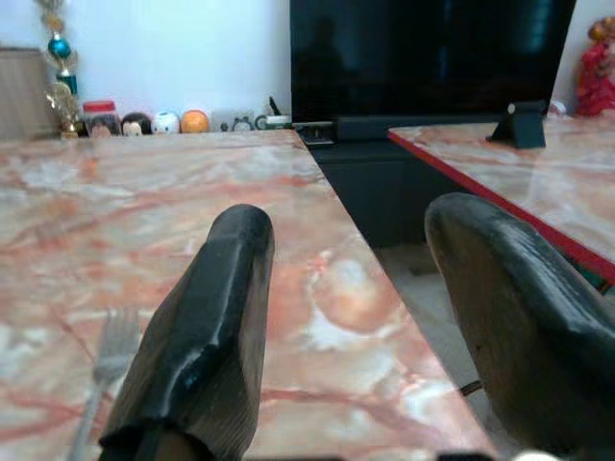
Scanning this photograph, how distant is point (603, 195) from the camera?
504 mm

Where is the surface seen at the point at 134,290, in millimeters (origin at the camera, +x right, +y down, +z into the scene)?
(-148, 54, 324)

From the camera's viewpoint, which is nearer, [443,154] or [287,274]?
[287,274]

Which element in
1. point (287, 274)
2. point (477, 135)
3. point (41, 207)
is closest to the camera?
point (287, 274)

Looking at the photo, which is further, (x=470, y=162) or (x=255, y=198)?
(x=470, y=162)

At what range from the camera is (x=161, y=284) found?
33.3 cm

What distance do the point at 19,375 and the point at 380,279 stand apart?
269 millimetres

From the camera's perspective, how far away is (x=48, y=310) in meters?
0.300

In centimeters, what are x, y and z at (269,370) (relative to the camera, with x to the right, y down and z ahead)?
(-2.5, 9.2, 24.6)

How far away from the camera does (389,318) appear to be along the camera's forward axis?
0.957 ft

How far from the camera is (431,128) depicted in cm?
91.0

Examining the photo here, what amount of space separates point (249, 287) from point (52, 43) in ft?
5.420

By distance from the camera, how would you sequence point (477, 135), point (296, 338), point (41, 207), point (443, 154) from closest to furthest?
point (296, 338) → point (41, 207) → point (443, 154) → point (477, 135)

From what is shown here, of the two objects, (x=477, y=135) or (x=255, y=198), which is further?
(x=477, y=135)

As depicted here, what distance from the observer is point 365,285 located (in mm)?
330

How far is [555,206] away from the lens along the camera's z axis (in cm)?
47.6

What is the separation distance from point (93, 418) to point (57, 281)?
0.552ft

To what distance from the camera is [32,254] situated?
0.379m

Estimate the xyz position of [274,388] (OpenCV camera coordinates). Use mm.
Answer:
(-21, 99, 233)

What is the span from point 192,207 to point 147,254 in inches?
4.68

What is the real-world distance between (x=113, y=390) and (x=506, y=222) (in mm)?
245

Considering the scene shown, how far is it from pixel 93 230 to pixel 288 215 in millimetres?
220

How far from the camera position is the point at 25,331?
10.97 inches
